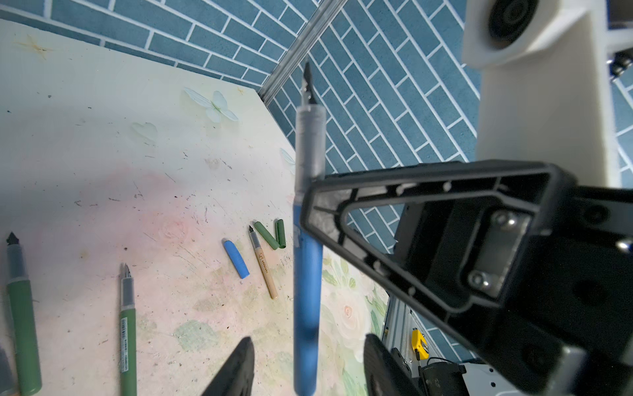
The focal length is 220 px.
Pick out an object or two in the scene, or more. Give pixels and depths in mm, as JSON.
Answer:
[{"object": "table", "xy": [102, 154], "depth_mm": 269}]

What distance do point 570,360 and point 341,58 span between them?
0.675 metres

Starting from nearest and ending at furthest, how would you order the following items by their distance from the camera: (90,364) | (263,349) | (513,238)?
(513,238), (90,364), (263,349)

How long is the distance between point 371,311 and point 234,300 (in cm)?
35.6

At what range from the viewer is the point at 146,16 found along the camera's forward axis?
346mm

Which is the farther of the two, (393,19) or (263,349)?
(393,19)

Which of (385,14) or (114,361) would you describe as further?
(385,14)

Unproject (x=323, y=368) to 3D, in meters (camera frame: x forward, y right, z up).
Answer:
(0.348, 0.022, -0.230)

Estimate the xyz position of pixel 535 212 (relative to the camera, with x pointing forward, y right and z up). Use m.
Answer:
(0.067, 0.069, 0.000)

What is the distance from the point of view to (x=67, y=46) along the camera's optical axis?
11.79 inches

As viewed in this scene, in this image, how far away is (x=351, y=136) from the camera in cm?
63.0

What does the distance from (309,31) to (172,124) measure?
43.6 cm

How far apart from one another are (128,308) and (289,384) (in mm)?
215

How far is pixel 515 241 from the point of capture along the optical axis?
6.9 centimetres

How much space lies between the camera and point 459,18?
472 millimetres

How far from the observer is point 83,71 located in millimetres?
299

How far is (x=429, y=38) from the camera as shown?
501mm

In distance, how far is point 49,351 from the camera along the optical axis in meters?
0.172
